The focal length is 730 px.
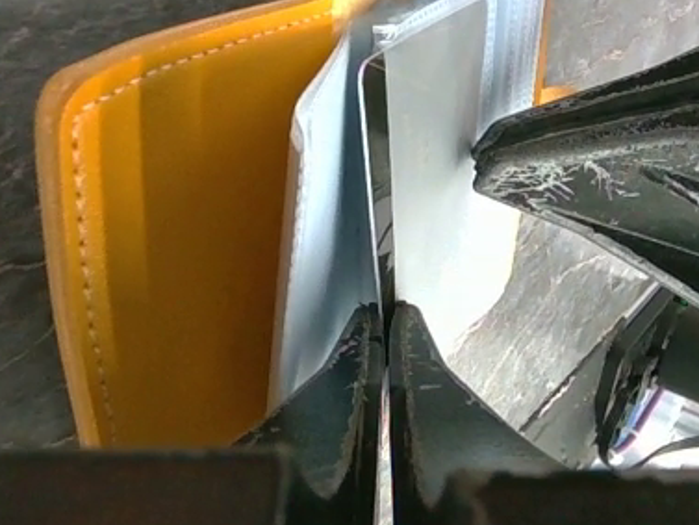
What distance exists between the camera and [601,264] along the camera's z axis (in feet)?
1.127

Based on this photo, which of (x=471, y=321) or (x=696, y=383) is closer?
(x=471, y=321)

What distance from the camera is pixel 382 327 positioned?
13.4 cm

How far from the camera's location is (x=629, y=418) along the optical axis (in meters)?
0.450

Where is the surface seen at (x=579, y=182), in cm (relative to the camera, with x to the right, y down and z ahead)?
(5.1, -1.8, 15.7)

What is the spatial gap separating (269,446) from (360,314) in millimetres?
58

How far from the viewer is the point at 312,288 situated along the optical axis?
0.126 m

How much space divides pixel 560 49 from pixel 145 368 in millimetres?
166

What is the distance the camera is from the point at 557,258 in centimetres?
28.7

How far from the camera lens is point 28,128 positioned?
0.095 m

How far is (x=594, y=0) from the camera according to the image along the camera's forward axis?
0.227 meters

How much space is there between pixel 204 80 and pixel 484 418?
59 millimetres

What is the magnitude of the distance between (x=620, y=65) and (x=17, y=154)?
23.5cm

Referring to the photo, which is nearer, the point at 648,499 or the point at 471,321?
the point at 648,499

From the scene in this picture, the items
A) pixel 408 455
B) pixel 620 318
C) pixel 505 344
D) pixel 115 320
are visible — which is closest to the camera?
pixel 408 455

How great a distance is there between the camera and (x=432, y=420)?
3.43 inches

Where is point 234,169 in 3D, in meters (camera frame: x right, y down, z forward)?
(-0.018, -0.014, 0.113)

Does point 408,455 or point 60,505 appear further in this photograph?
point 408,455

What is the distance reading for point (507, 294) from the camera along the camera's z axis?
0.255m

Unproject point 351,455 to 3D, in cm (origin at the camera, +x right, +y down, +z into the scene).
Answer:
(0.0, 2.0, 7.6)

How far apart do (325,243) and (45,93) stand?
0.051 m

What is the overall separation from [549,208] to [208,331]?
0.279 ft

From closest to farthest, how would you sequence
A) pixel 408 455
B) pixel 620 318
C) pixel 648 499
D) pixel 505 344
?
1. pixel 648 499
2. pixel 408 455
3. pixel 505 344
4. pixel 620 318
